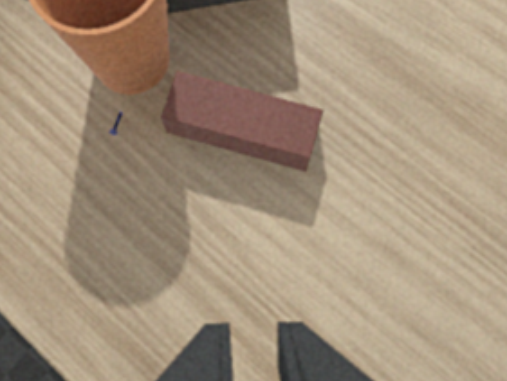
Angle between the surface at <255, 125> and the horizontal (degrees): 0
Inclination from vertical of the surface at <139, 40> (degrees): 6
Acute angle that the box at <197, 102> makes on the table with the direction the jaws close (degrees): 18
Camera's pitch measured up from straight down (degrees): 14
